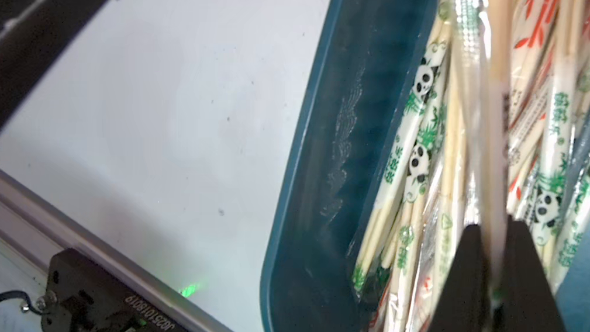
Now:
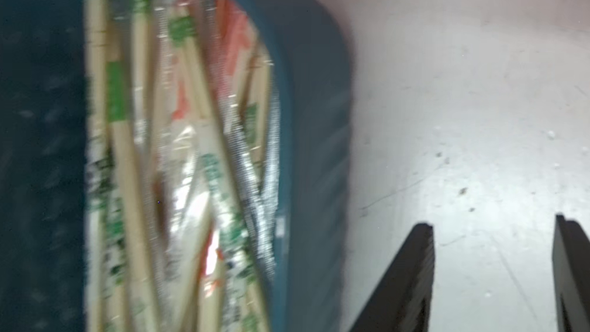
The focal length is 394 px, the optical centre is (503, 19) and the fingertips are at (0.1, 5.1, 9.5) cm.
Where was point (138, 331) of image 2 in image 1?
[438, 245]
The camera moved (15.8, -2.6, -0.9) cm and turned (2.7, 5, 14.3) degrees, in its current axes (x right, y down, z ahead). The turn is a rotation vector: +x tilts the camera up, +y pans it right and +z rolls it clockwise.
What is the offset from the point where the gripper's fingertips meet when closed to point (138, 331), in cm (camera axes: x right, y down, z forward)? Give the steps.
Match in image 1: (438, 245)
Lens distortion: small
With the camera's turn undone = (438, 245) rotated by (-2.7, -5, -14.3) degrees = (463, 287)
Parallax in x = 463 - 138 = 325 px
Pixels from centre = 463 - 503 = -40 px
Depth = (focal length * move right - pixels from centre * move ahead) / parallax = (394 * 15.8 - (-40) * (-0.9)) / 325 = (6225.2 - 36) / 325 = 6189.2 / 325 = 19.0 cm
Right of the camera ~ -17.6 cm
Down from the camera ~ 14.1 cm
From the fingertips = (right, down, depth) - fingertips = (-17.6, 14.1, 19.0) - (0.1, 5.1, 9.5) = (-17.7, 9.0, 9.5) cm
Would closing now pinch that exact spot? no
